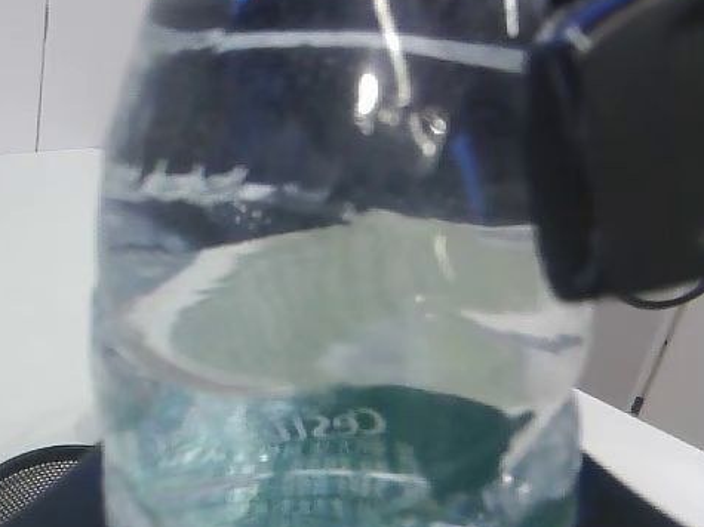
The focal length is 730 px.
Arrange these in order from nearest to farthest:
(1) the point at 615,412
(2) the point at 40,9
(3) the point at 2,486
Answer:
1. (3) the point at 2,486
2. (1) the point at 615,412
3. (2) the point at 40,9

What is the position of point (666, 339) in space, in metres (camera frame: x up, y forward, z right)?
(-0.177, 1.758, 0.733)

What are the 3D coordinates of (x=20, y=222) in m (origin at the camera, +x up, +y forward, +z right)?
(0.047, 0.820, -0.379)

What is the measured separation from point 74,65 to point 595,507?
3.549 feet

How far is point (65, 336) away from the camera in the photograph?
631 millimetres

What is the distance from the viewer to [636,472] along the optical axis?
0.634m

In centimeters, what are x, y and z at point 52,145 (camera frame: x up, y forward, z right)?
(17.4, 105.7, -44.2)

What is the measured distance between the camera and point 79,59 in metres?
1.031

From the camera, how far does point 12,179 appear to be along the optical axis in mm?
935

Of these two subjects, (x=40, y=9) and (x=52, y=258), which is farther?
(x=40, y=9)

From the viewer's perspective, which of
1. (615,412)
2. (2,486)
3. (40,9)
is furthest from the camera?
(40,9)

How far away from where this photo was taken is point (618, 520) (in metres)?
0.081

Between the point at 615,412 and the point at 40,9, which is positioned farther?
the point at 40,9

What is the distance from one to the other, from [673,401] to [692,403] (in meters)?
0.041

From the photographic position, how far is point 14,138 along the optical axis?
3.292 ft

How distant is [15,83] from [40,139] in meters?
0.094

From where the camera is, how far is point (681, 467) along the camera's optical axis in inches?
25.84

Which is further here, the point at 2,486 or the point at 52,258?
the point at 52,258

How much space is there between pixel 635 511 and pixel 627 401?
1896 millimetres

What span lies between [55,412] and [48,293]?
0.187m

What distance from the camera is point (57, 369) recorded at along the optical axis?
58.6 centimetres

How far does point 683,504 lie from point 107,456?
621mm

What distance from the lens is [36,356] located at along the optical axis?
596 millimetres
